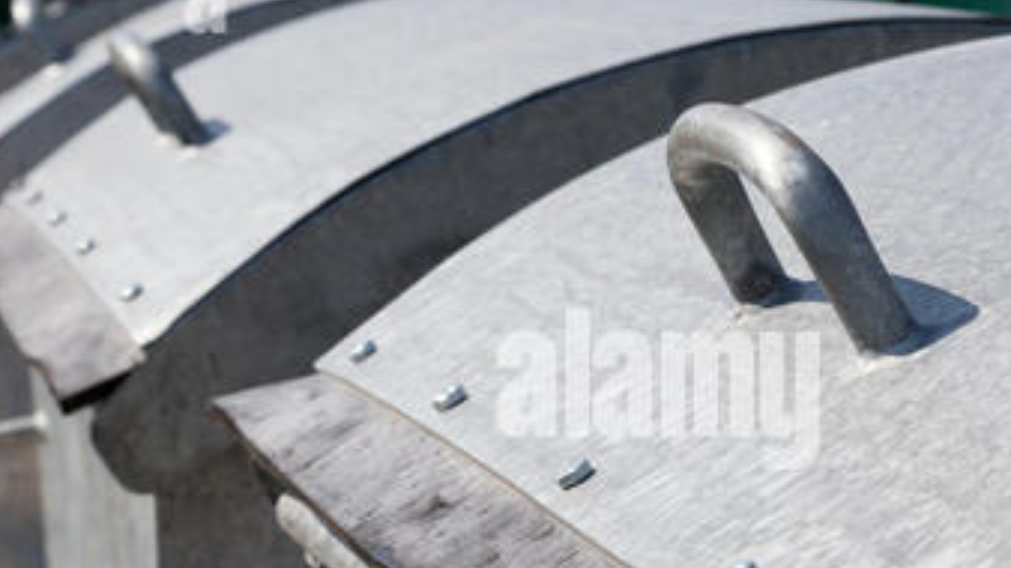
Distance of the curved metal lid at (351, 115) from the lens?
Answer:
2.95 m
